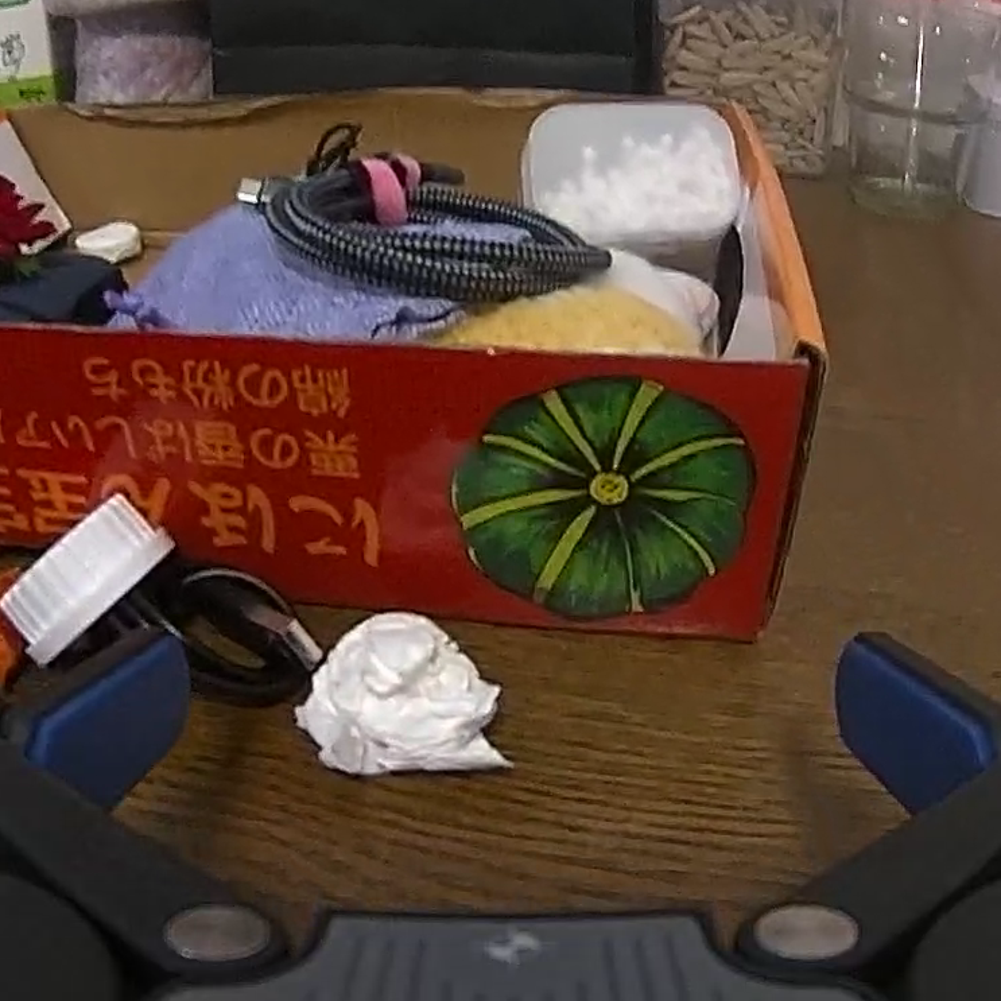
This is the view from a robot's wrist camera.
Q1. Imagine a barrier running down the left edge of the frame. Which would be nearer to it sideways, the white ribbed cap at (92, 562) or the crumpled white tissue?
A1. the white ribbed cap

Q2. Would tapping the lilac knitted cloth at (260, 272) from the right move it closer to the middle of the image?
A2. no

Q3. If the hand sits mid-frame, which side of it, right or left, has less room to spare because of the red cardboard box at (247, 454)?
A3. left

